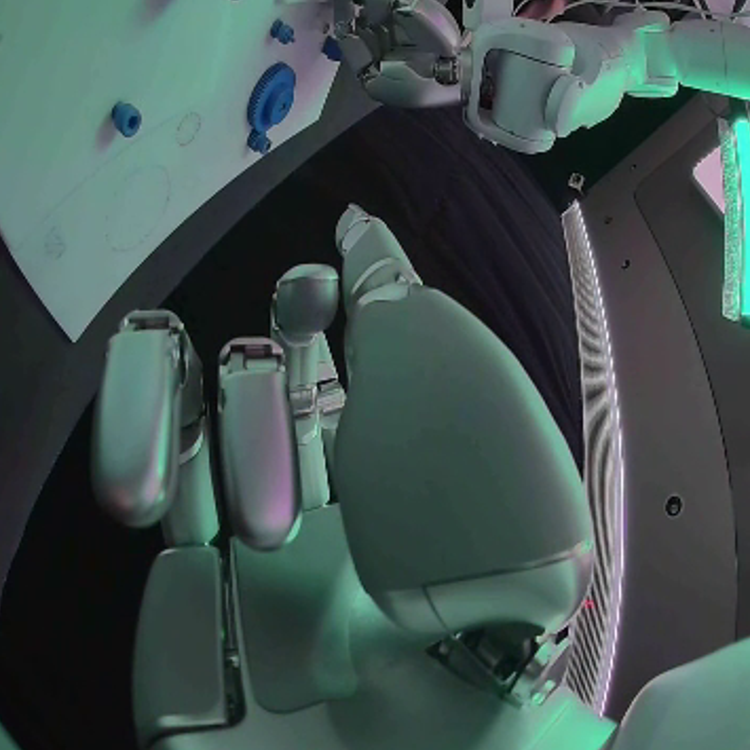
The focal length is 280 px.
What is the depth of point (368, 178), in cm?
95.0
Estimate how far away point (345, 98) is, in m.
0.437
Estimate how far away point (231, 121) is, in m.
0.211
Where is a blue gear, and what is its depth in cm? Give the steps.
Location: (271, 100)
Edges: (256, 130), (288, 66)
Size in pixels = sqrt((288 - 256)^2 + (130 - 66)^2) = 72 px
Actual size: about 5.9 cm
Distance = focal length * actual size / size in pixels = 280 * 5.9 / 72 = 22.9 cm
